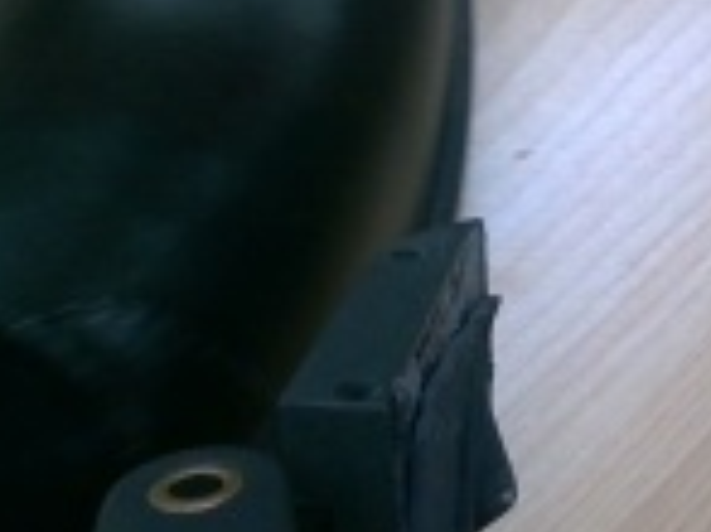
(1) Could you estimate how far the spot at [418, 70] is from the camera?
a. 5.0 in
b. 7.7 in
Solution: b. 7.7 in
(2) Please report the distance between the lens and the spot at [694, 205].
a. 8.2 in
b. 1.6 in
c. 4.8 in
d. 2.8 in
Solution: a. 8.2 in
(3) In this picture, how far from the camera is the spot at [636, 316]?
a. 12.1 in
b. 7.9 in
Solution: b. 7.9 in
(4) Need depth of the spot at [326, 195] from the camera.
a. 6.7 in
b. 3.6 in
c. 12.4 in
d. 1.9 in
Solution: a. 6.7 in
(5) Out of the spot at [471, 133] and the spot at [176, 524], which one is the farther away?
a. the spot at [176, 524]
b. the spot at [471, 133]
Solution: b. the spot at [471, 133]
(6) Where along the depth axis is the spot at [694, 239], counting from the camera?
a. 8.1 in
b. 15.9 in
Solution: a. 8.1 in
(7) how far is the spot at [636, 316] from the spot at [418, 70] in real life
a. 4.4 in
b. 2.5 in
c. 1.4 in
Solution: b. 2.5 in
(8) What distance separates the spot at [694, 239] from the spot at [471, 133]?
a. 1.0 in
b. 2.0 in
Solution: b. 2.0 in
